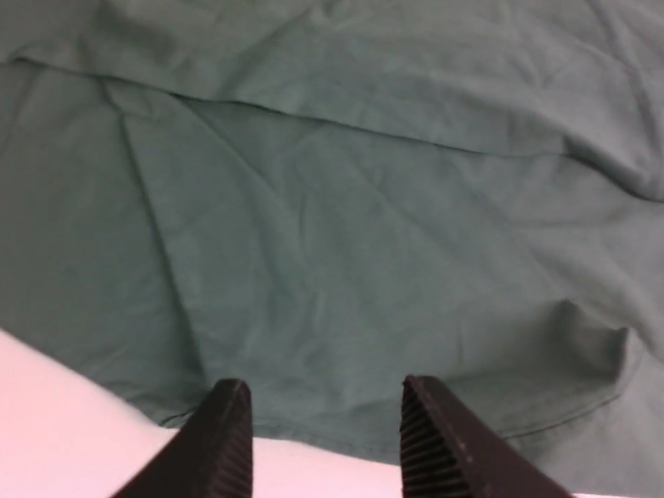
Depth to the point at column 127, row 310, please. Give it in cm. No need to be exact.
38 centimetres

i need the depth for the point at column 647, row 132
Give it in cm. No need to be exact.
38 centimetres

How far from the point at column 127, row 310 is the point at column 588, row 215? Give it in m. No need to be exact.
0.28 metres

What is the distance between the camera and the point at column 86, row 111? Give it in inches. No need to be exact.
16 inches

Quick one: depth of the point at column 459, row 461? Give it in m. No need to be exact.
0.08 metres

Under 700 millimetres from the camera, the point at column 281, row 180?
yes

